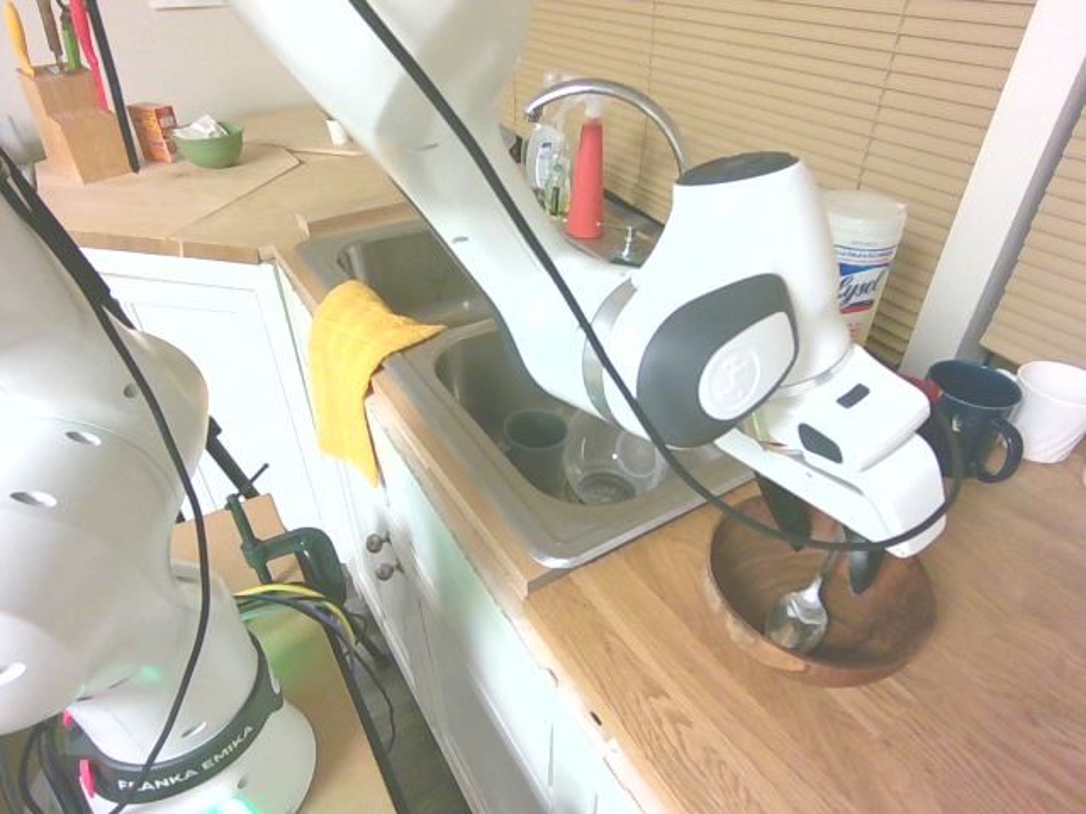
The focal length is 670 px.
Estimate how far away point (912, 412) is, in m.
0.387
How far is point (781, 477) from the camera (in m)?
0.502
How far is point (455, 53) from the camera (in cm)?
23.5
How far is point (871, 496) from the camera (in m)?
0.397
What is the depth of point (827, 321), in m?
0.397
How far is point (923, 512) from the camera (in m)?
0.403
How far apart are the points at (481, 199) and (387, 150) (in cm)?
9.0
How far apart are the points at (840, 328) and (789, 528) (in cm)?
22.5
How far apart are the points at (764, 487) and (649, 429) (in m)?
0.246
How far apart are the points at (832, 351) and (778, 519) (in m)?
0.212
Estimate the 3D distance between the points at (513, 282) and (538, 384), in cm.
7.1
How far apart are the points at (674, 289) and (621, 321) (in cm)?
3.2
